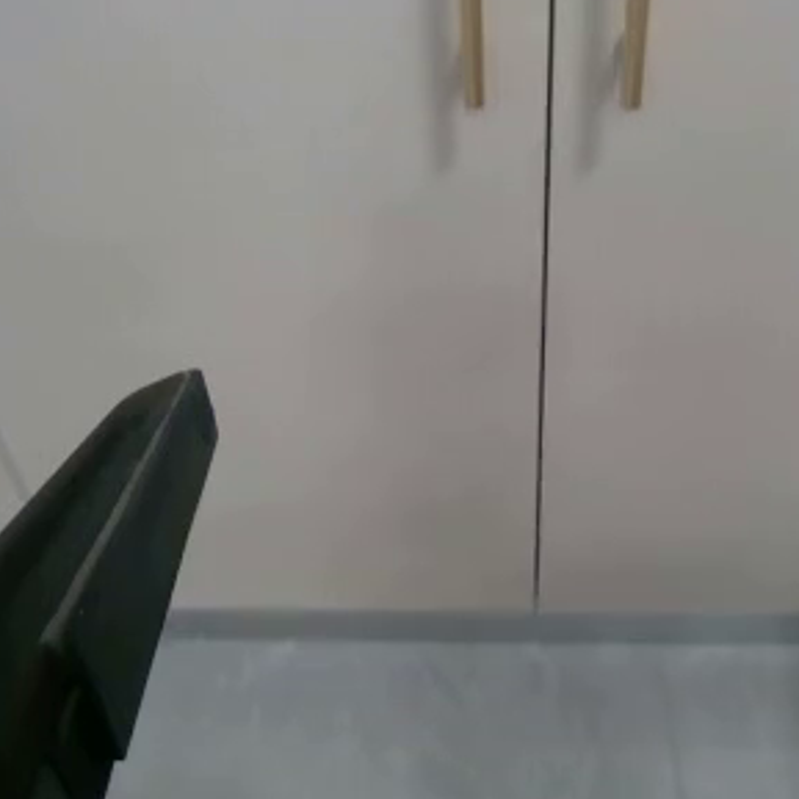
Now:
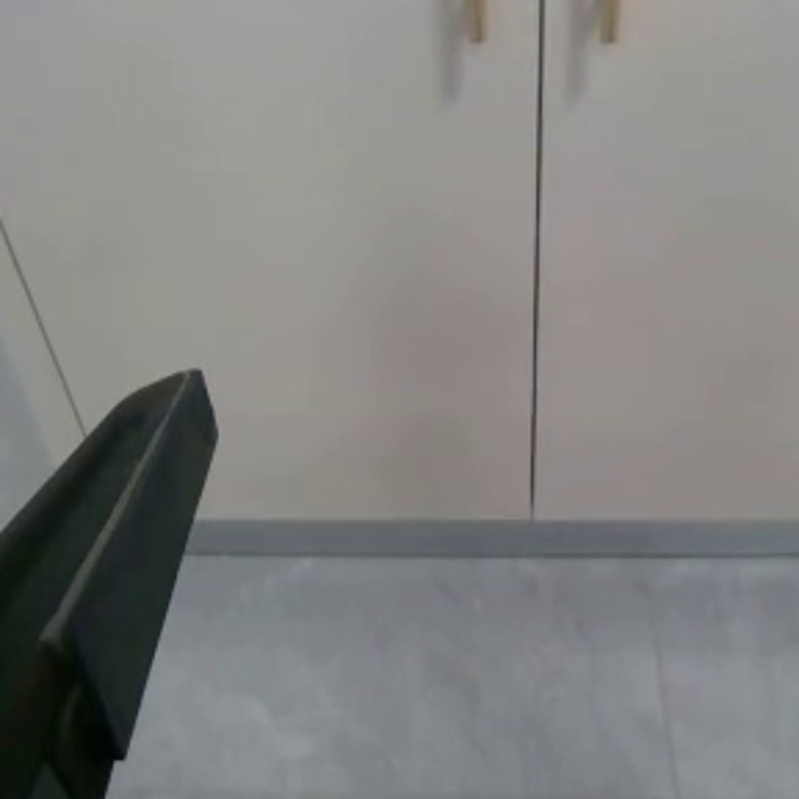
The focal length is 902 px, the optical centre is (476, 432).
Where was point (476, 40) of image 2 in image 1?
[474, 105]
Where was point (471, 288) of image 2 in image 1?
[467, 373]
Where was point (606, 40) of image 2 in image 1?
[627, 105]
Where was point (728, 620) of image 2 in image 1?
[752, 717]
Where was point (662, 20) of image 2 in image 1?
[692, 79]
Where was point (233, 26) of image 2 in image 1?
[186, 85]
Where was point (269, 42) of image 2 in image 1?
[229, 103]
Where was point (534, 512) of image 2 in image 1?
[538, 604]
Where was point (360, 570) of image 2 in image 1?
[347, 655]
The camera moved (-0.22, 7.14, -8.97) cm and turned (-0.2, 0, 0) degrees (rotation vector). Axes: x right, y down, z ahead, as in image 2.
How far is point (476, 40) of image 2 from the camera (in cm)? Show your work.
Match in image 1: (474, 105)
Lens distortion: small
Without the rotation = (474, 105) rotated by (0.2, 0, 0) degrees = (474, 101)
Shift in y = 101 − 40 = 61 px
Pixels from centre = 101 − 432 = -331 px
Depth = (focal length × move down − pixels from centre × move ahead) / shift = (902 × 7.14 − (-331) × (-8.97)) / 61 = (6440.28 − 2969.07) / 61 = 3471.21 / 61 = 56.9 cm
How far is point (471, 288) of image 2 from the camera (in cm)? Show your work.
Match in image 1: (467, 373)
Lens distortion: small
Without the rotation = (467, 373) rotated by (0.2, 0, 0) degrees = (467, 370)
Shift in y = 370 − 288 = 82 px
Pixels from centre = 370 − 432 = -62 px
Depth = (focal length × move down − pixels from centre × move ahead) / shift = (902 × 7.14 − (-62) × (-8.97)) / 82 = (6440.28 − 556.14) / 82 = 5884.14 / 82 = 71.8 cm
